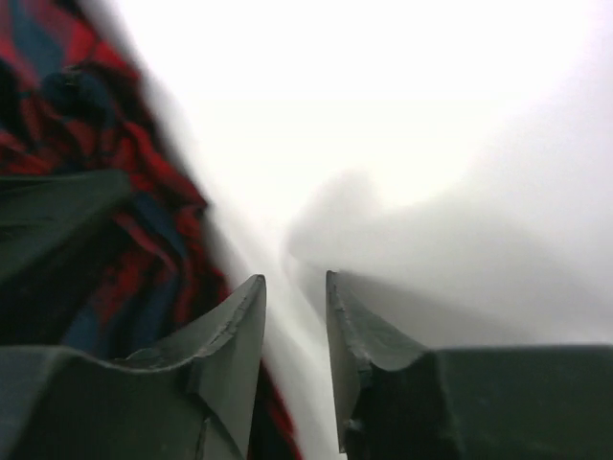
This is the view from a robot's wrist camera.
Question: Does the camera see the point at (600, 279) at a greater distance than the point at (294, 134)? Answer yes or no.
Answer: No.

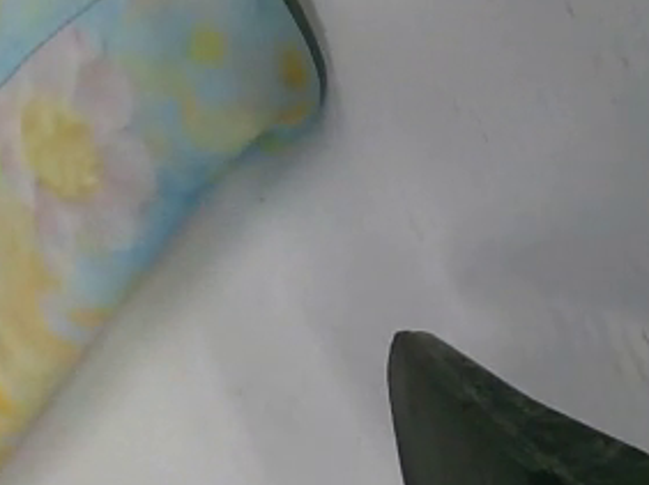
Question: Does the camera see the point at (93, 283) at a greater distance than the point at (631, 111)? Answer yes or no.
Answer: Yes.

